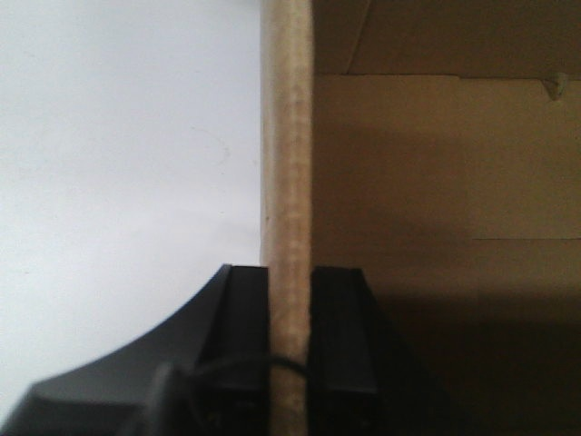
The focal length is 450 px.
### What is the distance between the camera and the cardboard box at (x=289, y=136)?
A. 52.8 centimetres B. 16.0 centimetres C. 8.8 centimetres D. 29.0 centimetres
C. 8.8 centimetres

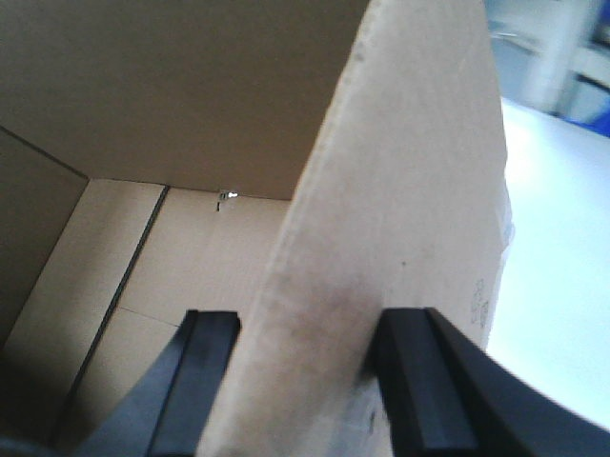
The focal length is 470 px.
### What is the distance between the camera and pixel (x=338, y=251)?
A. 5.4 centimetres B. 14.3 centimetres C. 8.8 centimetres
C. 8.8 centimetres

